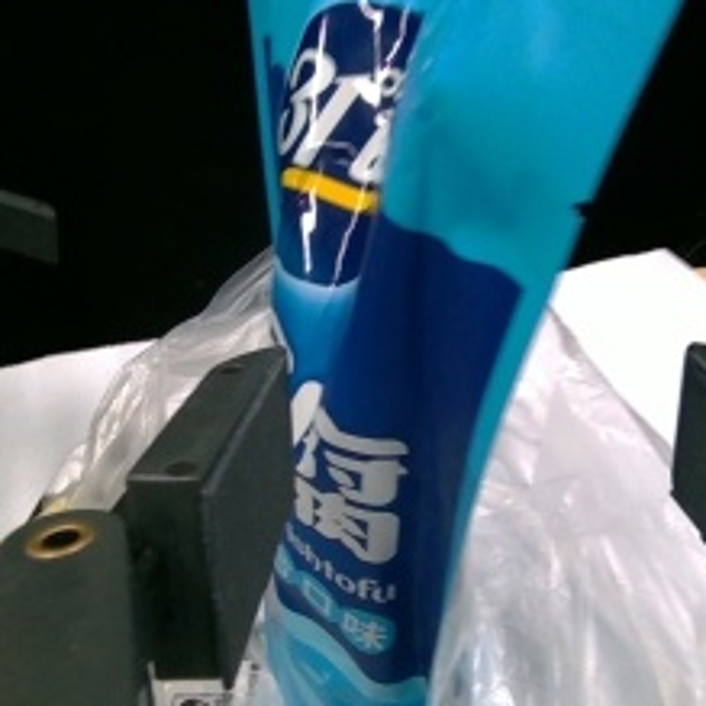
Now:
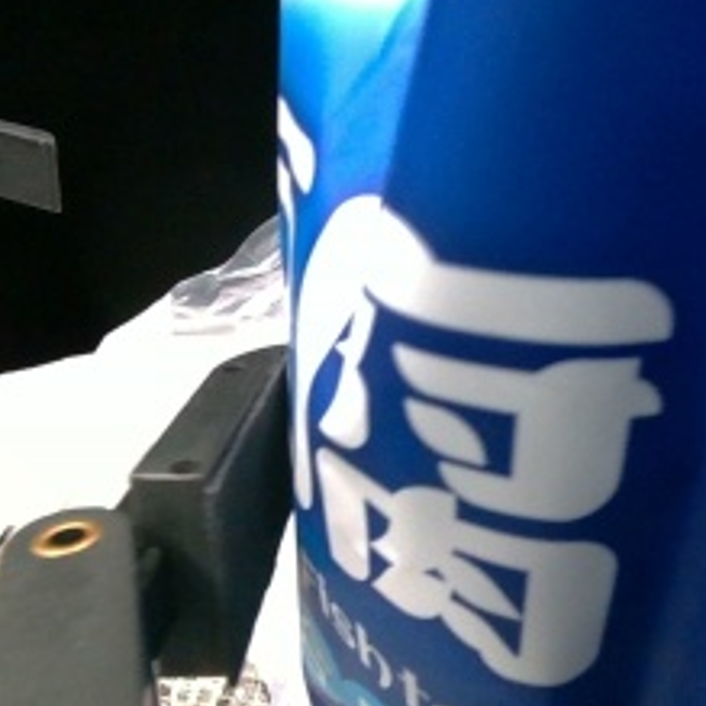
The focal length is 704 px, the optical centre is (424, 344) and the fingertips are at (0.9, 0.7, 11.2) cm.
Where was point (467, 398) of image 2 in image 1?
[347, 467]
